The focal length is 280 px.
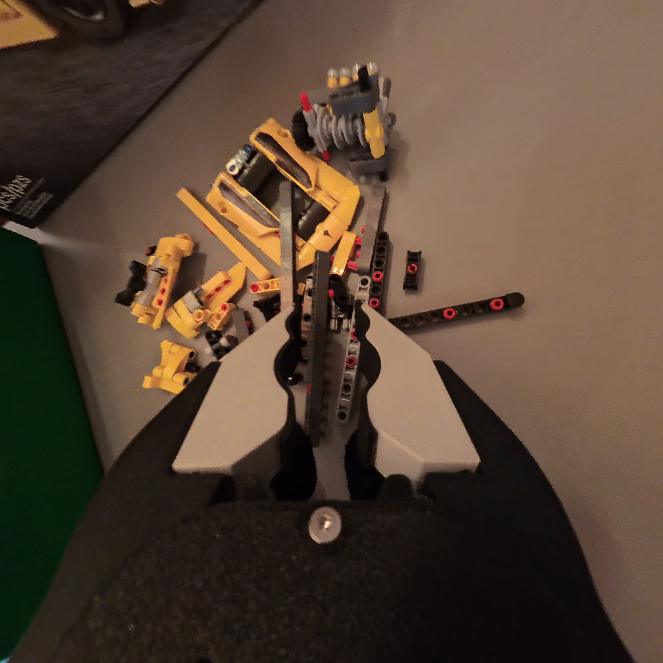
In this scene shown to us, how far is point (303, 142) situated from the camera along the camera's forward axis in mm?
173

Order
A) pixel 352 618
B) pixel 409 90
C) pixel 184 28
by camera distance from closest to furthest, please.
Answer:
pixel 352 618 < pixel 409 90 < pixel 184 28

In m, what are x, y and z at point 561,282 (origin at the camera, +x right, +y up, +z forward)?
(0.122, 0.026, 0.148)

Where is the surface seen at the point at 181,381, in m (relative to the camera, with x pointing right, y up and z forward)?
(-0.098, -0.032, 0.181)

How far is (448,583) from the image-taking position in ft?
0.141

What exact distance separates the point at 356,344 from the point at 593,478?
0.133 m

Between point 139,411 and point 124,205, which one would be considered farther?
point 124,205

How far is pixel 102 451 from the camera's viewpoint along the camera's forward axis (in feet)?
0.692

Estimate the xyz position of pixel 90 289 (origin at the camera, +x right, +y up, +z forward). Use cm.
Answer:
(-19.9, 3.4, 23.0)

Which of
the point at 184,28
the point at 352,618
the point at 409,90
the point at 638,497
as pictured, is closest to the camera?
the point at 352,618

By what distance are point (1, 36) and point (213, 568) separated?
0.299 meters

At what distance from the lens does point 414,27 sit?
0.600 ft

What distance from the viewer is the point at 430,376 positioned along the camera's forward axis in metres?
0.088

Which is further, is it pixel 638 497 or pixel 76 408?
pixel 76 408

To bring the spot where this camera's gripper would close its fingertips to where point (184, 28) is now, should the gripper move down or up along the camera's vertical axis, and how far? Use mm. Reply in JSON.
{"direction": "up", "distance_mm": 207}

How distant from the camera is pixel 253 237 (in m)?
0.190

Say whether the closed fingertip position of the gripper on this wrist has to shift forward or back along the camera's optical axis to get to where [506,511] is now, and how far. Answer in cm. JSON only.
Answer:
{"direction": "back", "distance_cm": 9.7}

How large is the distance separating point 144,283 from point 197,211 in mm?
64

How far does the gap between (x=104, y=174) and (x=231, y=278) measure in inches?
6.51

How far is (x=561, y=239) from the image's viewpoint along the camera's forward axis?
15.0 cm

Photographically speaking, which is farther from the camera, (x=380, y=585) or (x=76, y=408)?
(x=76, y=408)

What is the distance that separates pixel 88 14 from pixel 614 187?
12.85 inches

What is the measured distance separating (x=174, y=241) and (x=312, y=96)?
0.127m

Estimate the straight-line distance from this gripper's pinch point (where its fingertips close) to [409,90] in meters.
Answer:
0.152

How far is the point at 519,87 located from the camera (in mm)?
163

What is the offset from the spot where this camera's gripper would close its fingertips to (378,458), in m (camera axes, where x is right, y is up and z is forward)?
(0.012, -0.047, -0.081)

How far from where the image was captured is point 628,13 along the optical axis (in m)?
0.153
